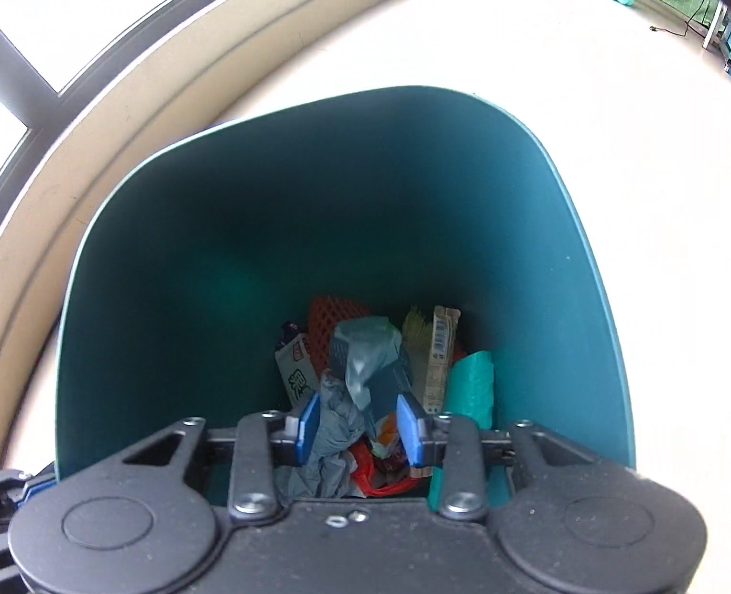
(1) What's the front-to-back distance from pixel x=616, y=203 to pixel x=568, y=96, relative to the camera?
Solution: By about 0.079 m.
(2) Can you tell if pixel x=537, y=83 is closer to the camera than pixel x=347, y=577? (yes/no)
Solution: No.
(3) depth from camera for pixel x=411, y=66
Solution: Roughly 0.502 m from the viewpoint.
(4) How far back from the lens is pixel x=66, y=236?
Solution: Somewhere near 0.427 m.
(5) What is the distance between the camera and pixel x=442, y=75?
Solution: Around 0.481 m.
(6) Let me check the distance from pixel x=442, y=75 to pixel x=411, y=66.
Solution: My estimate is 0.059 m.
